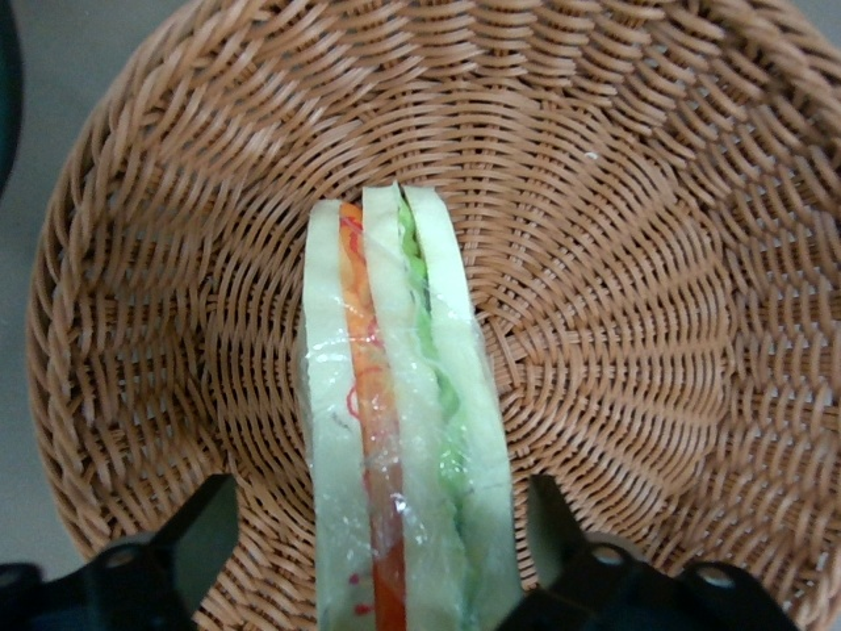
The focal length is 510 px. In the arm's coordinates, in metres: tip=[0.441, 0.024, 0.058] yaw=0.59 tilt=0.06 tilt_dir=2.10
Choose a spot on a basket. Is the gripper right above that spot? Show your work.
Basket: pixel (632, 157)
Spot straight below the gripper: (386, 485)
Offset right in the image ≈ 0.094 m
Offset up in the image ≈ 0.109 m
Image right, in the arm's axes = (cos(yaw), sin(yaw)) = (cos(0.59), sin(0.59)) = (0.831, 0.556)
Image up, in the arm's axes = (-sin(yaw), cos(yaw)) = (-0.556, 0.831)
Move = offset right * image right + offset up * image up = 0.094 * (0.831, 0.556) + 0.109 * (-0.556, 0.831) = (0.018, 0.143) m
New position = tip + move = (0.441, 0.024) + (0.018, 0.143) = (0.459, 0.167) m
Distance to move = sqrt(0.018^2 + 0.143^2) = 0.144 m
Lined up (within 0.02 m)? 0.144 >= 0.02, so no
